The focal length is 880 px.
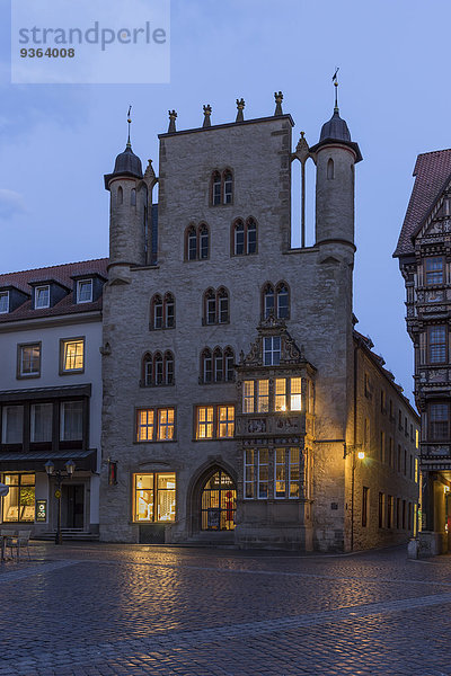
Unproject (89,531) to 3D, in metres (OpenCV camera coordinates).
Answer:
(-6.93, 9.87, 45.03)

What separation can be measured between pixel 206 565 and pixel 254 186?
22475 mm

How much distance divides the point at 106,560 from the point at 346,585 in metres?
9.95

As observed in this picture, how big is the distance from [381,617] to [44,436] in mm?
34447

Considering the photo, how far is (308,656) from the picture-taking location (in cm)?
1144

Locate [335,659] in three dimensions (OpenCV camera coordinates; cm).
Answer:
(140, 410, 1123)

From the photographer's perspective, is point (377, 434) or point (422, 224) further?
point (377, 434)

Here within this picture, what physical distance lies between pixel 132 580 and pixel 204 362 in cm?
2304

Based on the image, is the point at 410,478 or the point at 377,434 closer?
the point at 377,434

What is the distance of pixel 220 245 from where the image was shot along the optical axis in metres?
44.4

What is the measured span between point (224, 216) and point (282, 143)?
15.2 ft

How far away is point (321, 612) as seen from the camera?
15789mm

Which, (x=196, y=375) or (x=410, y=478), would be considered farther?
(x=410, y=478)

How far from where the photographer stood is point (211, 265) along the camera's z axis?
146ft

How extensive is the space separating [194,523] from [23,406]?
12.0 metres

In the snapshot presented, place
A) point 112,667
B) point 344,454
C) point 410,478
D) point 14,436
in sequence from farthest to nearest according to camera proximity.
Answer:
point 410,478 → point 14,436 → point 344,454 → point 112,667

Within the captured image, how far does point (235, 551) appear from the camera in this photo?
3756cm

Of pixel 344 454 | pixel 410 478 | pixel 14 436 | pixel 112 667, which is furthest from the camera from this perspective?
pixel 410 478

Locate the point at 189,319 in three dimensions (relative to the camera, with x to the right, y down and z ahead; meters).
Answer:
(-1.78, -0.93, 44.31)

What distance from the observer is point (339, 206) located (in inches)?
1682

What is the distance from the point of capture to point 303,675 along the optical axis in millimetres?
10211

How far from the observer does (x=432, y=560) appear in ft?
105

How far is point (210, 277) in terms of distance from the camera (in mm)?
44312
